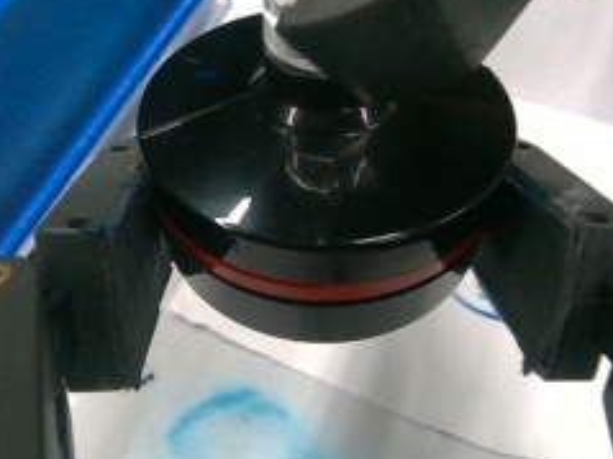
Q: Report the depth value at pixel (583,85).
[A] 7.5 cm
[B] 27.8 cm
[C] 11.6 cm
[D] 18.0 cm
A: D
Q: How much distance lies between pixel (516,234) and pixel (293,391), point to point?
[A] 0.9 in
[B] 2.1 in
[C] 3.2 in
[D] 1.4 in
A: C
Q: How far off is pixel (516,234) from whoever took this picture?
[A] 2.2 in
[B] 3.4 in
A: B
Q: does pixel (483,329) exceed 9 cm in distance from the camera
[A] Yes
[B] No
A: A
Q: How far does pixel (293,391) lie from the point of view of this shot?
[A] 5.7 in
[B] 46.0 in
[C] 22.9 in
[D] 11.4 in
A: A
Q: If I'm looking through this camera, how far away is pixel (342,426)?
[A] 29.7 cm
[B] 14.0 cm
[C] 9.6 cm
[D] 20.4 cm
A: B
